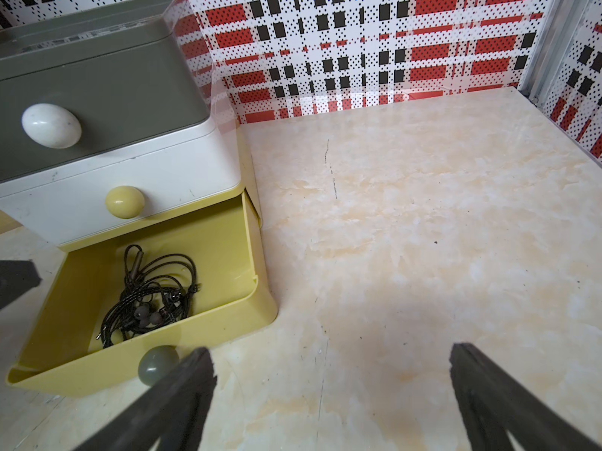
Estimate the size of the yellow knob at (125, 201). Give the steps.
Real size ≈ 2.8 cm
Endpoints: (125, 186), (125, 218)
Size in the image = 218 - 186 = 32 px
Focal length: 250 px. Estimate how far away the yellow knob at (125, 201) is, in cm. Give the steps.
Depth = focal length · real size / size in the image = 250 · 2.8 / 32 = 21.9 cm
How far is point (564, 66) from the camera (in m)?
0.449
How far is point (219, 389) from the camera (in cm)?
22.6
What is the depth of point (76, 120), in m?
0.188
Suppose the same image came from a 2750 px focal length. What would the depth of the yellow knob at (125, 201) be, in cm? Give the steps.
Depth = focal length · real size / size in the image = 2750 · 2.8 / 32 = 240.6 cm
